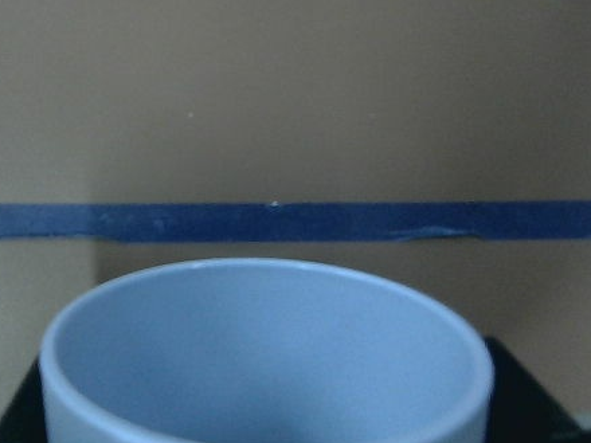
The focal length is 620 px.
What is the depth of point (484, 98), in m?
0.154
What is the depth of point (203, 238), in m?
0.154
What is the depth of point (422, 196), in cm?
15.5
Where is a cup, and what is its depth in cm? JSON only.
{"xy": [208, 355], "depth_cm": 14.5}
